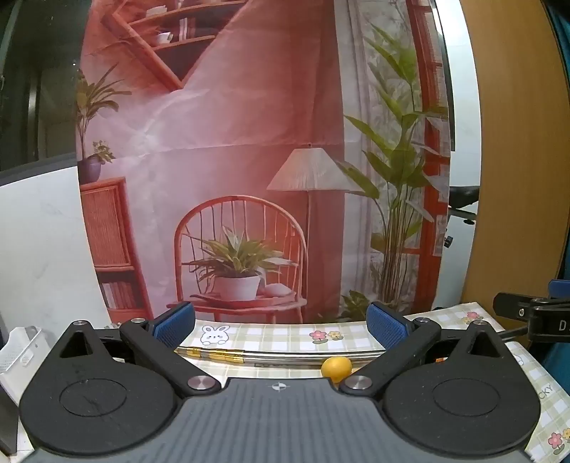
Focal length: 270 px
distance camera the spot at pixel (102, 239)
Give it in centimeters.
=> 74.7
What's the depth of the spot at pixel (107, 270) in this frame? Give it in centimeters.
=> 77.4
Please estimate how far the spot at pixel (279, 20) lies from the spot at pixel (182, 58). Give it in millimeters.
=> 314
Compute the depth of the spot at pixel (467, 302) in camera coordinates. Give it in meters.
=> 0.675
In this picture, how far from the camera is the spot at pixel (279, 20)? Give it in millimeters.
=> 602
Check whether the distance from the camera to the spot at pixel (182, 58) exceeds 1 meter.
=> No.
